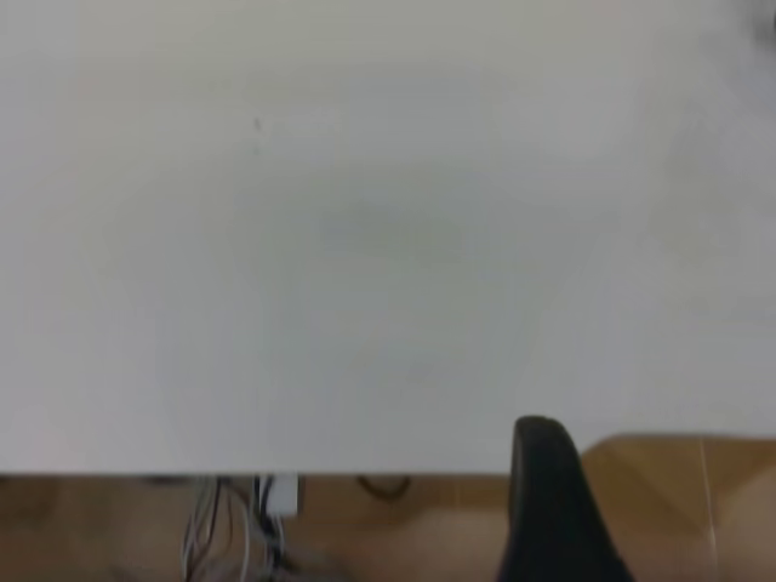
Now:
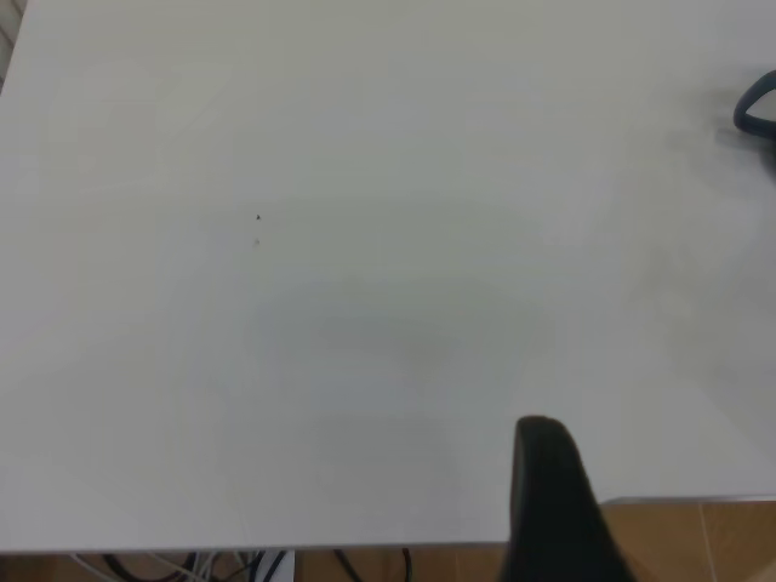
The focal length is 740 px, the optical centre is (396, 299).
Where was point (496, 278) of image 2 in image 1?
[509, 193]
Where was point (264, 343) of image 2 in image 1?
[265, 259]
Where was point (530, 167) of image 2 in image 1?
[551, 70]
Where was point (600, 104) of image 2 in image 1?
out of view
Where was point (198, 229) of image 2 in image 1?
[192, 133]
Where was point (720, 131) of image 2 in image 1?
[759, 32]
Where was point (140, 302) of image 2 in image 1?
[133, 212]
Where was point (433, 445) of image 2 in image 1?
[438, 368]
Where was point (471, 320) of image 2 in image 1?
[480, 239]
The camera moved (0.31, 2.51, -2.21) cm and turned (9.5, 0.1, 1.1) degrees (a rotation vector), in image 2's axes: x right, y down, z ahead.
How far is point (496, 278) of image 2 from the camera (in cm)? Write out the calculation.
Same point in image 1: (509, 193)
Lens distortion: small
Without the rotation = (509, 193) rotated by (-9.5, -0.1, -1.1) degrees = (506, 314)
Parallax in y = 314 - 278 = 36 px
Pixels from centre = 314 - 299 = 15 px
Depth = (focal length * move down - pixels from centre * move ahead) / parallax = (740 * 2.51 - 15 * (-2.21)) / 36 = (1857.4 - (-33.15)) / 36 = 1890.55 / 36 = 52.5 cm
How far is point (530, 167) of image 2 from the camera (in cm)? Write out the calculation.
Same point in image 1: (551, 70)
Lens distortion: small
Without the rotation = (551, 70) rotated by (-9.5, -0.1, -1.1) degrees = (541, 196)
Parallax in y = 196 - 167 = 29 px
Pixels from centre = 196 - 299 = -103 px
Depth = (focal length * move down - pixels from centre * move ahead) / parallax = (740 * 2.51 - (-103) * (-2.21)) / 29 = (1857.4 - 227.63) / 29 = 1629.77 / 29 = 56.2 cm
